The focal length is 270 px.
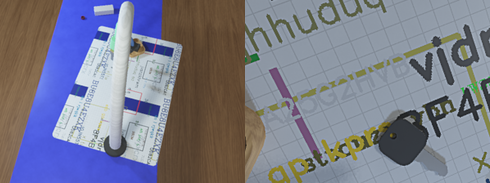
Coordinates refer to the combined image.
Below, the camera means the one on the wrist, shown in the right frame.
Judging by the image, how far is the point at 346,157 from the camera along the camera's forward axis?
15.9 centimetres

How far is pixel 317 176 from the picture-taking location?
6.35 inches

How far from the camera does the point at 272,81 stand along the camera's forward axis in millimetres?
155

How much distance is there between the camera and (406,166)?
0.16m

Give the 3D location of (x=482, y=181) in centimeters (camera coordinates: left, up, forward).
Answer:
(-7.4, -5.9, 15.9)

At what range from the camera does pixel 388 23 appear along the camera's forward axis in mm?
148

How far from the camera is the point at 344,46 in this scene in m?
0.15

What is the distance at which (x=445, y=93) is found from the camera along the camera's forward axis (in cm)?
15.2

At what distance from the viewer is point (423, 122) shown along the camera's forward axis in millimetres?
155

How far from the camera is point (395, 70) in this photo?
152 mm
